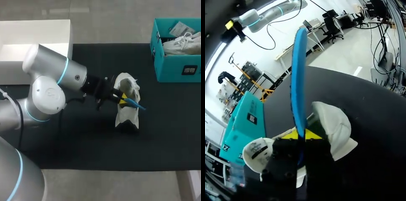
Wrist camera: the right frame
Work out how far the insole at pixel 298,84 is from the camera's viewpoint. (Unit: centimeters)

Roughly 7.8 cm from the viewpoint.

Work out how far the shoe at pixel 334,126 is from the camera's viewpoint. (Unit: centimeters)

Roughly 11.0 cm from the viewpoint.

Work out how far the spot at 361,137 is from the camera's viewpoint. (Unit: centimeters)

Roughly 14.7 cm from the viewpoint.

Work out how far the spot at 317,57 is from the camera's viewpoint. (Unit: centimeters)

Roughly 245.2 cm from the viewpoint.

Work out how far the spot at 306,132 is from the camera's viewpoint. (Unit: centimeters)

Roughly 10.0 cm from the viewpoint.

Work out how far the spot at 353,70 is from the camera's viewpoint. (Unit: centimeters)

Roughly 128.9 cm from the viewpoint.

